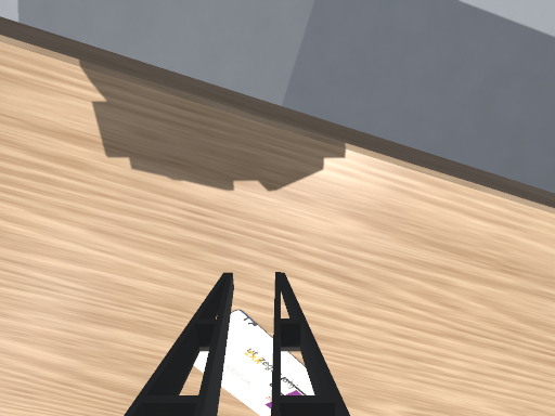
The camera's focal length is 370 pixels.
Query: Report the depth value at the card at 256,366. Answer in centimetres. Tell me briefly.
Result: The distance from the camera to the card at 256,366 is 22.6 centimeters.
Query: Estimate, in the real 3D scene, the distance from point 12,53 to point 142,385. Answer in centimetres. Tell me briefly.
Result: Between point 12,53 and point 142,385, the distance is 19.9 centimeters.
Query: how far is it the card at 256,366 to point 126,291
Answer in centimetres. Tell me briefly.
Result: The actual distance between the card at 256,366 and point 126,291 is close to 8.9 centimeters.
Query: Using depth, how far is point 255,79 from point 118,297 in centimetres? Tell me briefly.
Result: Taking depth into account, point 255,79 and point 118,297 are 62.4 centimeters apart.
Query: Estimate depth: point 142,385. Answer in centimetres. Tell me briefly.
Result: Point 142,385 lies at roughly 24.0 centimeters from the camera.
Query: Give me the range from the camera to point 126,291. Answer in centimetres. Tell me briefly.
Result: The depth of point 126,291 is 20.0 centimeters.
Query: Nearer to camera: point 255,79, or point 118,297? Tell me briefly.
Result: In the comparison between point 255,79 and point 118,297, the closer to the camera is point 118,297.
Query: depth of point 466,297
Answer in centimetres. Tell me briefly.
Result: Point 466,297 sits 19.5 centimeters from the camera.
